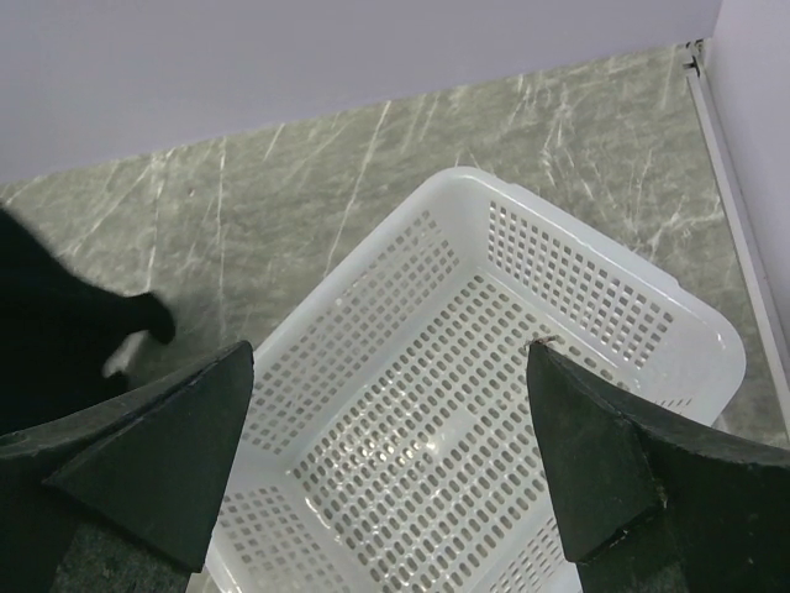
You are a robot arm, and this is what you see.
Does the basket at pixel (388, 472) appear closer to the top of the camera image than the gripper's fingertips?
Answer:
No.
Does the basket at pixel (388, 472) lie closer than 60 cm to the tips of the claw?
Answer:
Yes.
